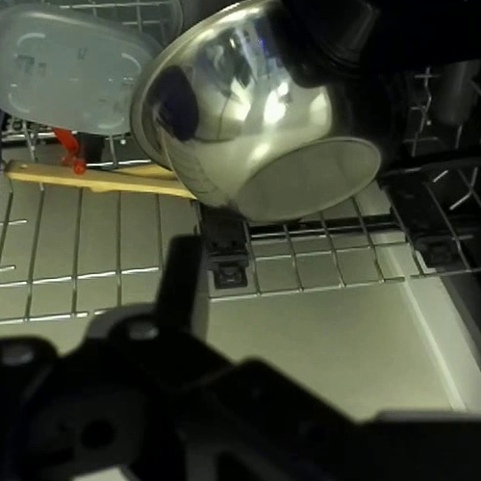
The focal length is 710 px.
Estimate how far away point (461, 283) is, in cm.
71.6
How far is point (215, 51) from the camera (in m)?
0.565
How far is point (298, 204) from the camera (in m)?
0.650
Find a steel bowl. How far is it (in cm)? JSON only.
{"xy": [269, 128], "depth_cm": 57.9}
